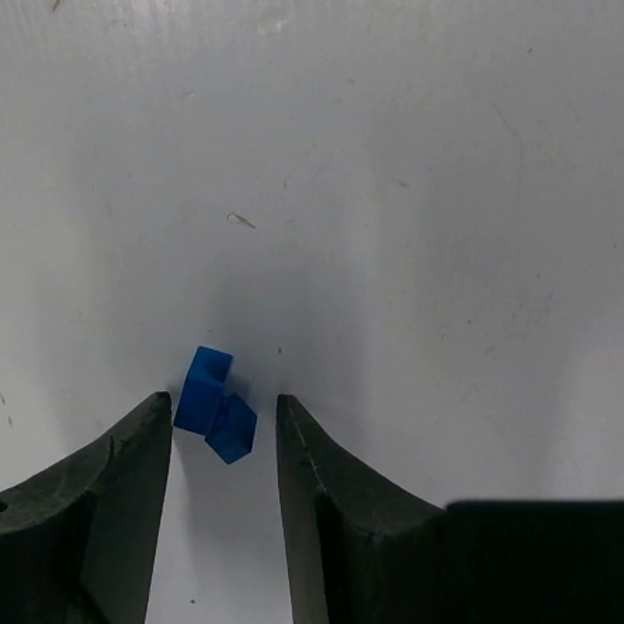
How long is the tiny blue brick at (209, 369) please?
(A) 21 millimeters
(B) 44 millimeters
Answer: A
